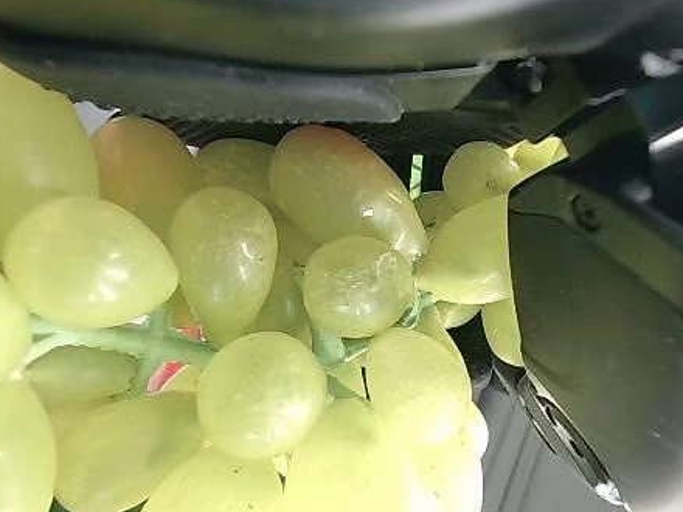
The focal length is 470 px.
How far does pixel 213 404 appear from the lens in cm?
7.9

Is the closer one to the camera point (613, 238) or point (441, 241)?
point (613, 238)

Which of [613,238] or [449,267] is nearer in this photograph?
[613,238]

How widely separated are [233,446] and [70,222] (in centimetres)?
4.4

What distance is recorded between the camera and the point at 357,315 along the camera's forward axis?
0.09 meters

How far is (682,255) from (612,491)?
0.06 metres

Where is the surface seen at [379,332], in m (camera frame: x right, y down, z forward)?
(0.008, 0.015, 0.093)

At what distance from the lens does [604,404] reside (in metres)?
0.07

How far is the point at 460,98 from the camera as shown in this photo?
6.5 cm

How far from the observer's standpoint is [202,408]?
0.08 m

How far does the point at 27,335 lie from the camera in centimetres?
7.1

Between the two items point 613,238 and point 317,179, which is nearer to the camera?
point 613,238

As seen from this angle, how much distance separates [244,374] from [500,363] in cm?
6.9

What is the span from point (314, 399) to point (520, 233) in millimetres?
45

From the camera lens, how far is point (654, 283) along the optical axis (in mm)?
59

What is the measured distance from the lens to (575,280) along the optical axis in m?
0.07

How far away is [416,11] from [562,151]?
0.04 meters

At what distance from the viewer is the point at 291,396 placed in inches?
3.12

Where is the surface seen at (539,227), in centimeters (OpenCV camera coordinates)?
(3.0, -0.4, 7.3)

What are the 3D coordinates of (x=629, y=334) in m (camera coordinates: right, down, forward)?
(0.040, 0.011, 0.064)

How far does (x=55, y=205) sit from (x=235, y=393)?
1.61 inches
